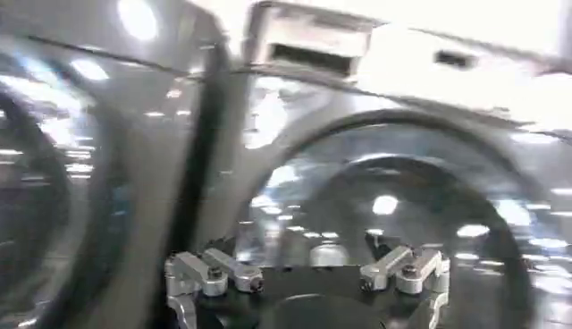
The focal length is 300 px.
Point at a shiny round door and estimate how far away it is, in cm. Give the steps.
Pixel: (393, 206)
Edge pixels: (272, 172), (537, 256)
Apparent size = √((537 − 272)² + (256 − 172)²) = 278 px
Physical size ≈ 41.6 cm
Depth = focal length × physical size ÷ apparent size = 300 × 41.6 ÷ 278 = 44.9 cm
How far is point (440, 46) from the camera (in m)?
0.46
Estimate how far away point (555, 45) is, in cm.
46.8
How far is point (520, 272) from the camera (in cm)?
43.3
